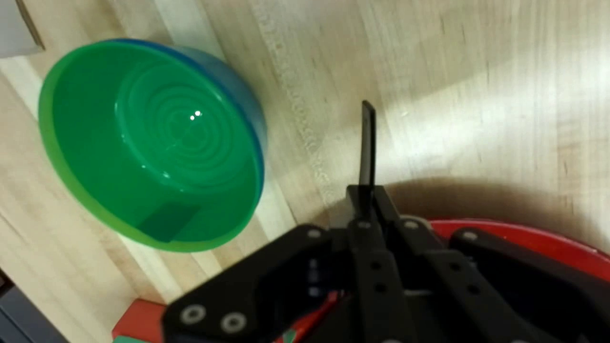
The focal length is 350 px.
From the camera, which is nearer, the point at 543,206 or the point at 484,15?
the point at 484,15

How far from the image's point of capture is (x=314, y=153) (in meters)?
0.22

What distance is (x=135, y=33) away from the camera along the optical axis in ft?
0.69

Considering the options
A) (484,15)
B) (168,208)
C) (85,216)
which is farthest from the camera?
(85,216)

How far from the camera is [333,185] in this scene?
23.3cm

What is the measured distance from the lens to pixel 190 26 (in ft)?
0.66

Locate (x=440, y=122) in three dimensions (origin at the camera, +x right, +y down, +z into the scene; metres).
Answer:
(0.076, -0.028, 0.198)

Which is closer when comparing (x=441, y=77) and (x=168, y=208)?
(x=441, y=77)

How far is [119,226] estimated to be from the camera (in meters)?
0.21

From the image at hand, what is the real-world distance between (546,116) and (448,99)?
0.167 feet

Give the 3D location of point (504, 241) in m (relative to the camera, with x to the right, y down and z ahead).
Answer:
(0.067, 0.024, 0.118)

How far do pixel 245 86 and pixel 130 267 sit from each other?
0.21 meters

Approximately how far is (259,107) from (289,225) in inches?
3.67

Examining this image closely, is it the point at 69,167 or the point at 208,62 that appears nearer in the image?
the point at 208,62

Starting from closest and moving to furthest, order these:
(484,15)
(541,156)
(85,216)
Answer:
(484,15) → (541,156) → (85,216)

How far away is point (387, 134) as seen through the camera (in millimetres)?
208

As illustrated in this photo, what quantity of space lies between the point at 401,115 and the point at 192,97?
0.12 m

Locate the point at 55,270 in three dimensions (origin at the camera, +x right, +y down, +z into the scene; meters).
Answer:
(-0.240, 0.095, 0.336)

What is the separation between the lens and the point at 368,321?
7.3 centimetres

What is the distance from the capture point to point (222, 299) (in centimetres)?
8.7

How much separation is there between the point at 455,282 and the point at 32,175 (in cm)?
32.4

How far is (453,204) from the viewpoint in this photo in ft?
0.73

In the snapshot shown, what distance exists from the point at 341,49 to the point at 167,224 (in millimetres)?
150
